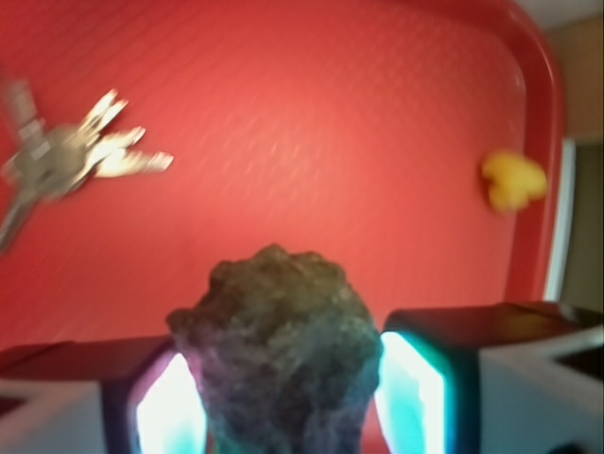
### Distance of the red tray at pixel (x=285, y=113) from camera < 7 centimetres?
no

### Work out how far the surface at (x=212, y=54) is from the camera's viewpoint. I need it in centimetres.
about 14.4 centimetres

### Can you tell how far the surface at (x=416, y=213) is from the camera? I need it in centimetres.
about 17.6 centimetres

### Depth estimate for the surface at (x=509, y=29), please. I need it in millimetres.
about 163 millimetres

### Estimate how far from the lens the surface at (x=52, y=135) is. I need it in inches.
about 5.2 inches

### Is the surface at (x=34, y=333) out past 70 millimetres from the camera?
yes

